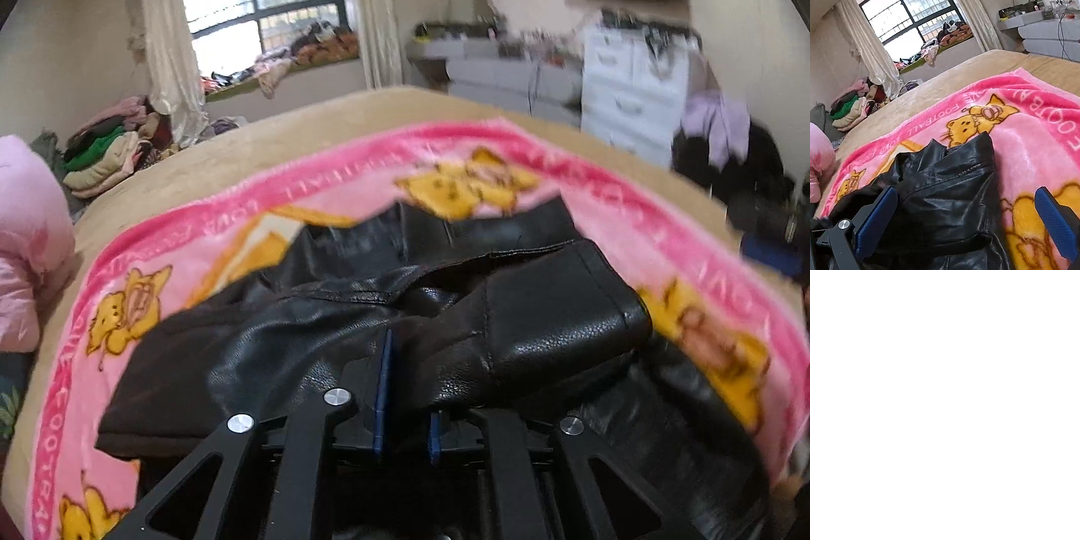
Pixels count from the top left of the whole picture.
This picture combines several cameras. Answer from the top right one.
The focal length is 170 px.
Is the jacket at <950, 197> less than 0.6 meters from the camera? Answer yes or no. Answer: Yes.
how far is the jacket at <950, 197> from pixel <895, 90> in real life Answer: The segment joining pixel <895, 90> and the jacket at <950, 197> has a length of 2.69 meters.
Find the distance between pixel <895, 90> and the camera. Answer: From the viewpoint of this photo, pixel <895, 90> is 2.67 meters away.
How far does pixel <873, 69> lie from the point of view of this shot? Answer: The depth of pixel <873, 69> is 2.49 meters.
Depth reading at pixel <956, 10>? Answer: The camera sees pixel <956, 10> at a depth of 2.78 meters.
What's the distance from my viewpoint to pixel <1000, 62>? Answer: Pixel <1000, 62> has a depth from the camera of 0.95 meters.
